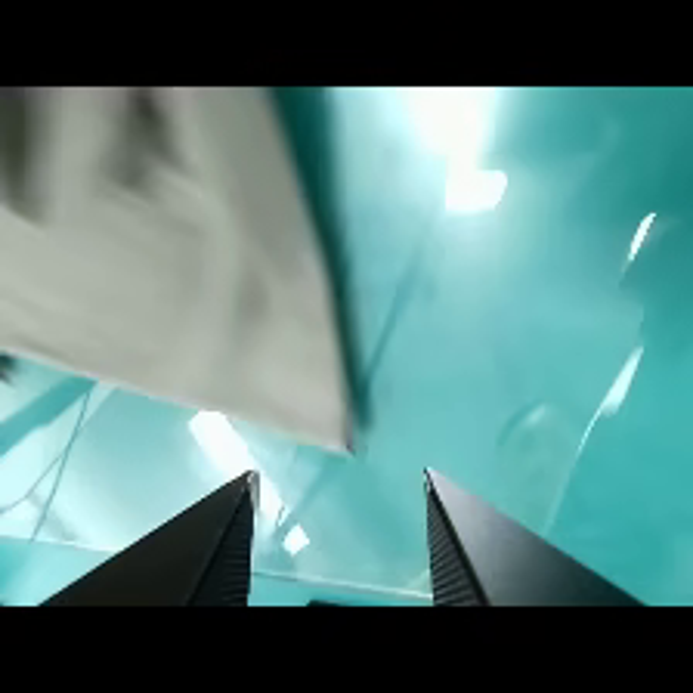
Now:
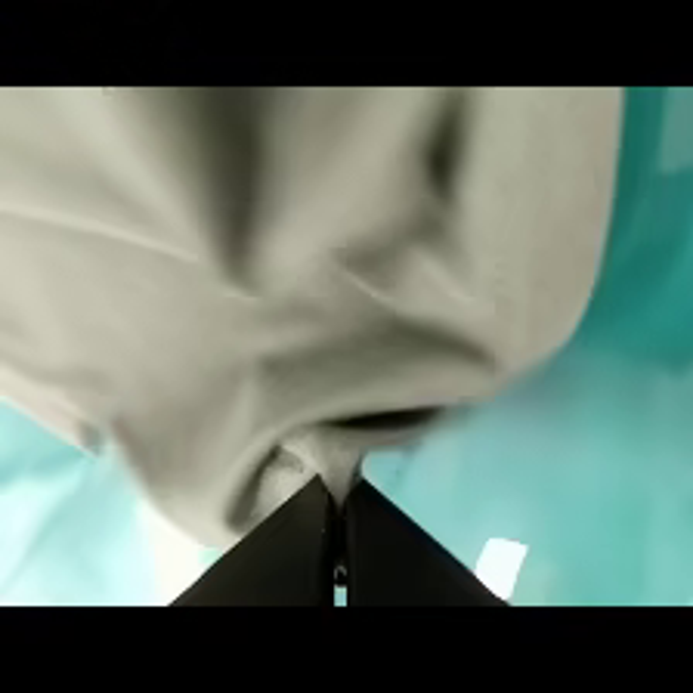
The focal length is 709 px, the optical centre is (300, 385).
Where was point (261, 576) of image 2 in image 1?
on the gripper
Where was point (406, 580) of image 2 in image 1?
on the gripper
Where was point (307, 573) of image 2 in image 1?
on the gripper
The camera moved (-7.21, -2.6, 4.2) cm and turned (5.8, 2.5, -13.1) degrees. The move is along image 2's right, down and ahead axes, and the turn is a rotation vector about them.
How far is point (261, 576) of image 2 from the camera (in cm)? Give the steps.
In image 1: it moves with the camera, so can't triangulate
Depth by eye: about 11.2 cm
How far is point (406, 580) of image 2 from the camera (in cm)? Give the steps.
In image 1: it moves with the camera, so can't triangulate
Depth by eye: about 11.3 cm
